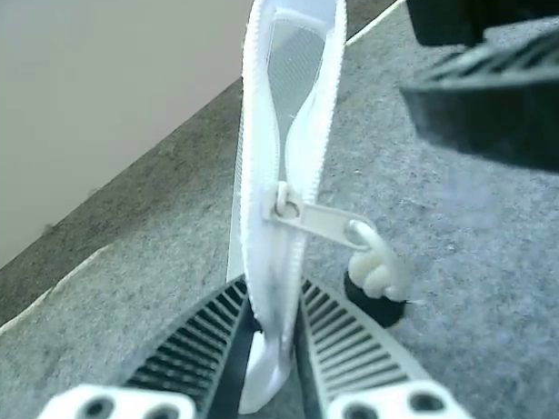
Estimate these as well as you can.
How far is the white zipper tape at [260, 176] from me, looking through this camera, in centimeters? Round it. About 11 centimeters
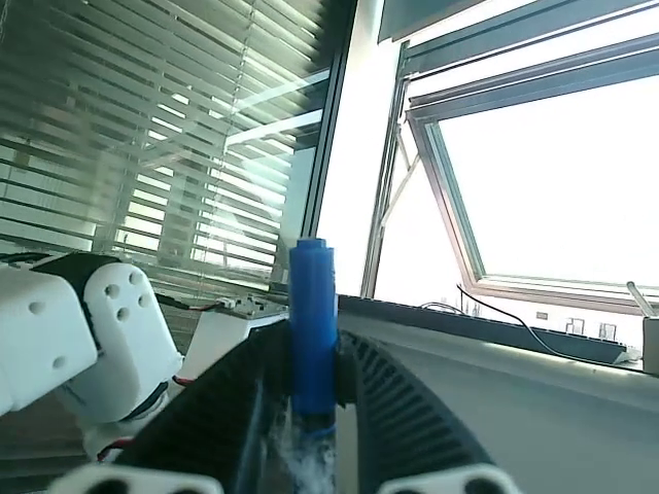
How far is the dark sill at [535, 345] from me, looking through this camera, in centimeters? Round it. About 47 centimeters
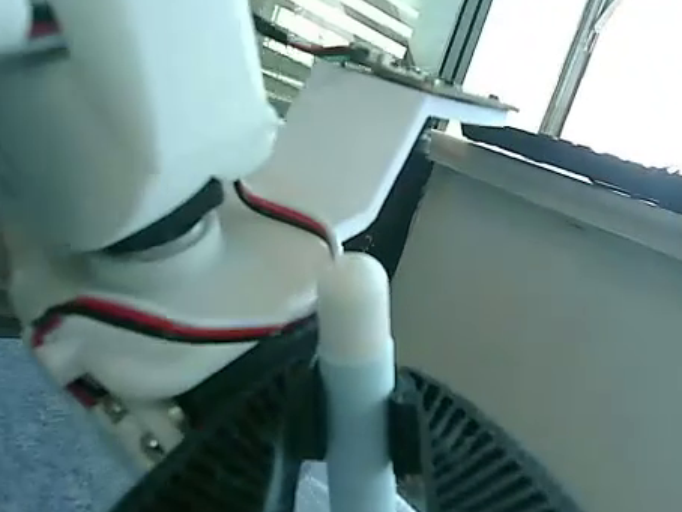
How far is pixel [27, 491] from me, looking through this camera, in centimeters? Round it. About 39 centimeters
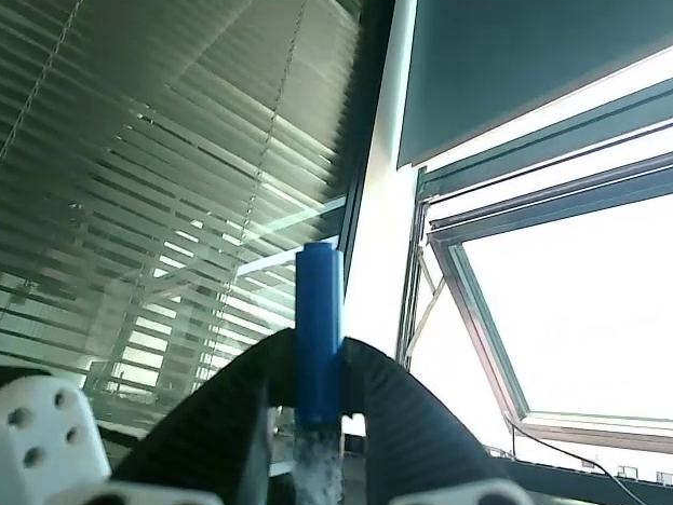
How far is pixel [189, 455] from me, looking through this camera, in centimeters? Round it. About 8 centimeters
